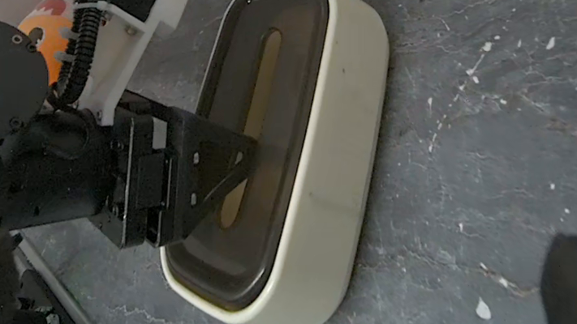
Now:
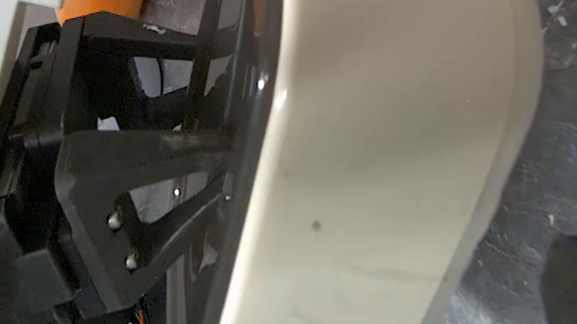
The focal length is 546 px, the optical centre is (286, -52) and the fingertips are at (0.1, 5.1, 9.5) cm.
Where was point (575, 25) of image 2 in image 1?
[484, 82]
